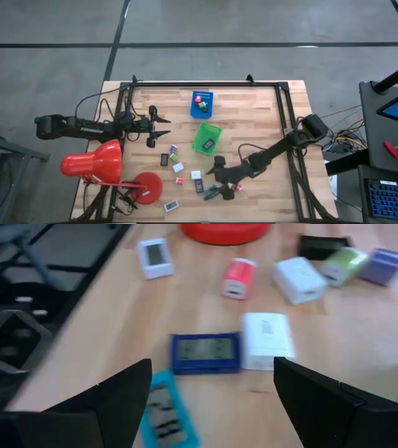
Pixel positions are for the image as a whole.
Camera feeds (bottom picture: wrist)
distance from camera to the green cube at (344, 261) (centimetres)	21.5
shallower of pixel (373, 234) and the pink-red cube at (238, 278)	pink-red cube at (238, 278)
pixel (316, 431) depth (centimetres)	7.5
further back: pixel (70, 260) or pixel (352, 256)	pixel (70, 260)
